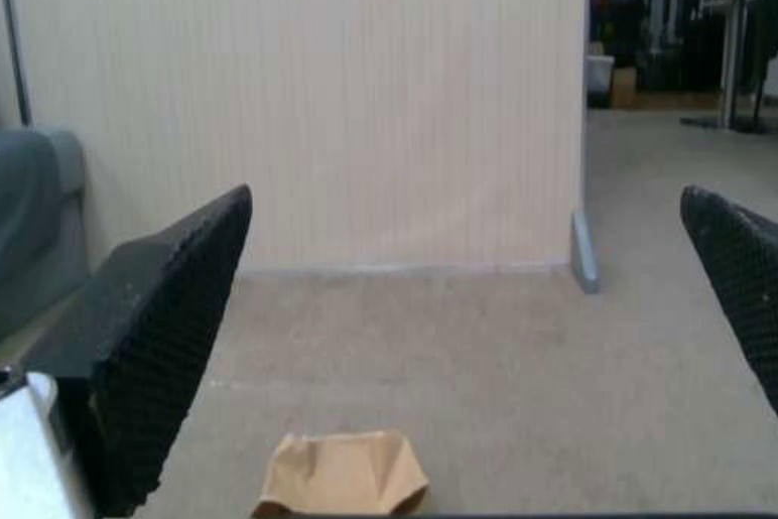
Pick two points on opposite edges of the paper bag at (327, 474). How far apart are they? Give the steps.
Real size ≈ 17.2 cm
Opposite edges: (266, 476), (421, 471)
Apparent size = √((421 - 266)² + (476 - 471)²) = 155 px
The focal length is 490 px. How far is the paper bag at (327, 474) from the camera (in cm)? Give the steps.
Distance from the camera = focal length × real size / apparent size = 490 × 17.2 / 155 = 54.4 cm
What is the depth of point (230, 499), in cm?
59.6
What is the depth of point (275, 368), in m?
0.859
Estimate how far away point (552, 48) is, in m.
1.121
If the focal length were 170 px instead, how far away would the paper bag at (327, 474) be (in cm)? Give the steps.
Distance from the camera = focal length × real size / apparent size = 170 × 17.2 / 155 = 18.9 cm
